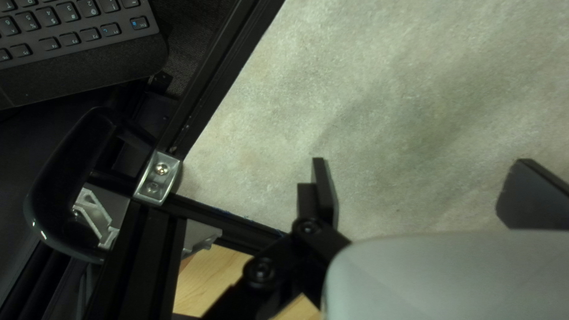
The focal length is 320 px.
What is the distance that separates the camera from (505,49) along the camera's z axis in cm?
20.8

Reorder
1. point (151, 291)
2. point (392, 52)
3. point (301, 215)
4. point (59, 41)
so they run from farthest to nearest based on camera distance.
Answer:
point (59, 41)
point (392, 52)
point (151, 291)
point (301, 215)

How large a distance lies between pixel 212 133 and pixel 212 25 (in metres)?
0.837

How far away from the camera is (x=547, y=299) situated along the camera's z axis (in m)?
0.064

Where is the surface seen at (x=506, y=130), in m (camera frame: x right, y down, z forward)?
(0.176, -0.024, 0.250)

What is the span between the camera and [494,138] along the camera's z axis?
0.254 metres

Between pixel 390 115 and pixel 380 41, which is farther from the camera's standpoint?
pixel 390 115

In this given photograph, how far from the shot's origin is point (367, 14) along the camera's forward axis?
7.11 inches

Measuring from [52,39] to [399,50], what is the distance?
1.035 ft

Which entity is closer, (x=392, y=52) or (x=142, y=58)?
(x=392, y=52)

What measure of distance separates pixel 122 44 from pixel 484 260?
1.163 ft

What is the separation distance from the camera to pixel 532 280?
0.068 meters

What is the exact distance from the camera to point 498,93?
0.747 feet

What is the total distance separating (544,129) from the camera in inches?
10.09

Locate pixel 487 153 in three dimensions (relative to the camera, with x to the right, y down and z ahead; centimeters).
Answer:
(16.9, -0.6, 26.2)

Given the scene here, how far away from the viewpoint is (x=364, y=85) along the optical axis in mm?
207

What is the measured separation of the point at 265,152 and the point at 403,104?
10.2 centimetres

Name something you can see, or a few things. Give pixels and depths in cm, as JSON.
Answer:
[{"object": "black frame rail", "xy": [219, 77], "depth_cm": 19.0}, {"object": "keyboard", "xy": [71, 30], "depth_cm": 30.0}]
